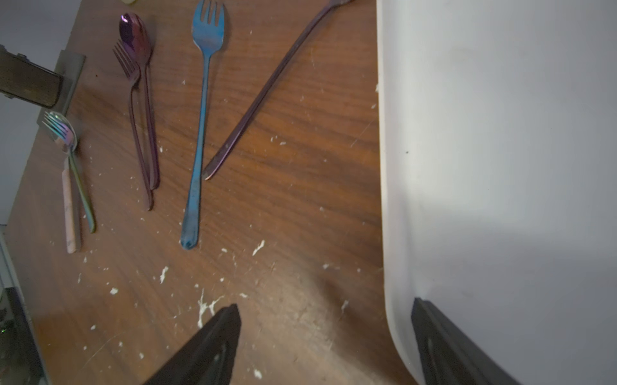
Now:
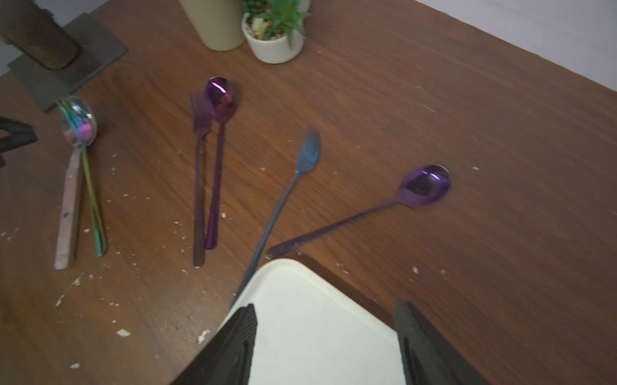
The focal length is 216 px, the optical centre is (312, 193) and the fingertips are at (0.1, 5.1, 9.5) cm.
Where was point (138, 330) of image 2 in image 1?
[122, 285]
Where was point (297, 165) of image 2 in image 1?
[201, 46]
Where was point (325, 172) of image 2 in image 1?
[239, 40]
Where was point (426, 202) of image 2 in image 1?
out of view
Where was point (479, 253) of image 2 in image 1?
out of view
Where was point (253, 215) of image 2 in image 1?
[183, 134]
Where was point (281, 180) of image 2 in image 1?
[200, 81]
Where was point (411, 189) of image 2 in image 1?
out of view
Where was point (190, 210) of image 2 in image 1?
[136, 160]
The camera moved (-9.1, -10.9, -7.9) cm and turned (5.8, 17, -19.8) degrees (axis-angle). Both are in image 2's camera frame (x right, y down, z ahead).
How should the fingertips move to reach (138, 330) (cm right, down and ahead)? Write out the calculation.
In image 1: (122, 285)
Lens distortion: small
Without the rotation = (122, 285) rotated by (-5.8, -17, 19.8) degrees = (-95, 239)
Parallax in x = -95 − 138 = -233 px
Pixels from centre = -95 − 312 = -407 px
Depth = (focal length × move right − pixels from centre × move ahead) ÷ parallax = (216 × (-9.1) − (-407) × (-7.9)) ÷ (-233) = (-1965.6 − 3215.3) ÷ (-233) = -5180.9 ÷ (-233) = 22.2 cm
Right of the camera ≈ -18.0 cm
Down from the camera ≈ 13.1 cm
Offset = (right, down, depth) − fingertips = (-18.0, 13.1, 22.2) − (0.1, 5.1, 9.5) = (-18.1, 8.0, 12.7) cm
Is that point where the fingertips would close? no
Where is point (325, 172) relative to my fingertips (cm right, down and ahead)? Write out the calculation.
In image 1: (239, 40)
Lens distortion: small
Without the rotation = (239, 40) rotated by (-5.8, -17, 19.8) degrees = (227, 29)
Parallax in y = 29 − 172 = -143 px
Pixels from centre = 29 − 193 = -164 px
Depth = (focal length × move down − pixels from centre × move ahead) ÷ parallax = (216 × (-10.9) − (-164) × (-7.9)) ÷ (-143) = (-2354.4 − 1295.6) ÷ (-143) = -3650 ÷ (-143) = 25.5 cm
Right of the camera ≈ 1.4 cm
Down from the camera ≈ -2.3 cm
Offset = (right, down, depth) − fingertips = (1.4, -2.3, 25.5) − (0.1, 5.1, 9.5) = (1.3, -7.4, 16.0) cm
Is that point where the fingertips would close? no
